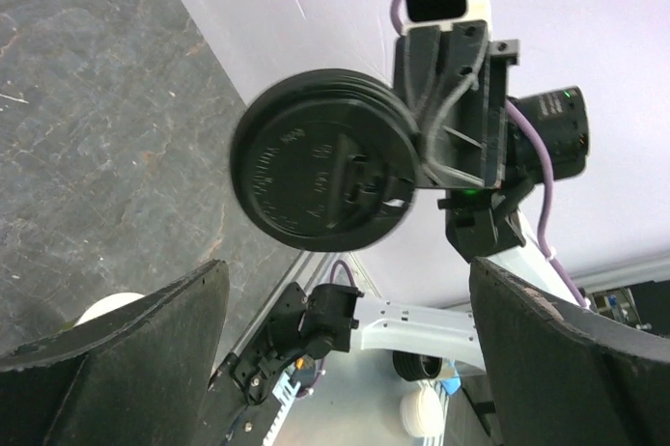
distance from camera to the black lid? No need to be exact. ~18 cm
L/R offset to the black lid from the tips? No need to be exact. left by 1 cm
